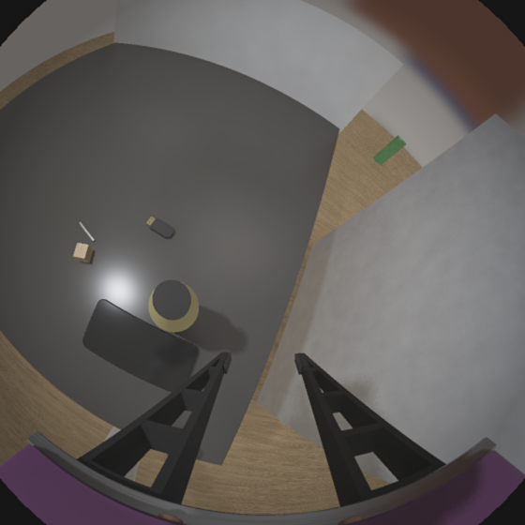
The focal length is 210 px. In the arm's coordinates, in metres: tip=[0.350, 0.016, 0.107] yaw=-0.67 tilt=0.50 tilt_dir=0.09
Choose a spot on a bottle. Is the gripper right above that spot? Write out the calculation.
Bottle: pixel (173, 306)
Going straight down, the gripper lands at: (216, 343)
Gap right in the picture: about -0.057 m
Gap up in the picture: about 0.032 m
Picture right, in the arm's axes = (cos(yaw), sin(yaw)) = (cos(-0.67), sin(-0.67)) = (0.784, -0.621)
Picture up, in the arm's axes = (-sin(yaw), cos(yaw)) = (0.621, 0.784)
Move = gap right * picture right + gap up * picture up = -0.057 * (0.784, -0.621) + 0.032 * (0.621, 0.784) = (-0.025, 0.060) m
Target = tip + move = (0.350, 0.016) + (-0.025, 0.060) = (0.325, 0.076) m
Length of the move = sqrt((-0.025)^2 + 0.060^2) = 0.065 m
Lined up (within 0.02 m)? 0.065 >= 0.02, so no
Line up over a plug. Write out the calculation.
Plug: pixel (160, 227)
Going straight down, the gripper lands at: (216, 343)
Gap right in the picture: about -0.102 m
Gap up in the picture: about 0.162 m
Picture right, in the arm's axes = (cos(yaw), sin(yaw)) = (cos(-0.67), sin(-0.67)) = (0.784, -0.621)
Picture up, in the arm's axes = (-sin(yaw), cos(yaw)) = (0.621, 0.784)
Move = gap right * picture right + gap up * picture up = -0.102 * (0.784, -0.621) + 0.162 * (0.621, 0.784) = (0.021, 0.190) m
Target = tip + move = (0.350, 0.016) + (0.021, 0.190) = (0.371, 0.206) m
Length of the move = sqrt(0.021^2 + 0.190^2) = 0.191 m
Lined up before the move (within 0.02 m)? 0.191 >= 0.02, so no
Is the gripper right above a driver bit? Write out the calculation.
Driver bit: pixel (86, 232)
Going straight down, the gripper lands at: (216, 343)
Gap right in the picture: about -0.227 m
Gap up in the picture: about 0.138 m
Picture right, in the arm's axes = (cos(yaw), sin(yaw)) = (cos(-0.67), sin(-0.67)) = (0.784, -0.621)
Picture up, in the arm's axes = (-sin(yaw), cos(yaw)) = (0.621, 0.784)
Move = gap right * picture right + gap up * picture up = -0.227 * (0.784, -0.621) + 0.138 * (0.621, 0.784) = (-0.092, 0.249) m
Target = tip + move = (0.350, 0.016) + (-0.092, 0.249) = (0.258, 0.265) m
Length of the move = sqrt((-0.092)^2 + 0.249^2) = 0.265 m
Lined up (within 0.02 m)? 0.265 >= 0.02, so no
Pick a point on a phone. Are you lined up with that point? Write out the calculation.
Phone: pixel (139, 347)
Going straight down, the gripper lands at: (216, 343)
Gap right in the picture: about -0.108 m
Gap up in the picture: about -0.015 m
Picture right, in the arm's axes = (cos(yaw), sin(yaw)) = (cos(-0.67), sin(-0.67)) = (0.784, -0.621)
Picture up, in the arm's axes = (-sin(yaw), cos(yaw)) = (0.621, 0.784)
Move = gap right * picture right + gap up * picture up = -0.108 * (0.784, -0.621) + (-0.015) * (0.621, 0.784) = (-0.094, 0.055) m
Target = tip + move = (0.350, 0.016) + (-0.094, 0.055) = (0.256, 0.071) m
Length of the move = sqrt((-0.094)^2 + 0.055^2) = 0.109 m
Lined up (within 0.02 m)? 0.109 >= 0.02, so no
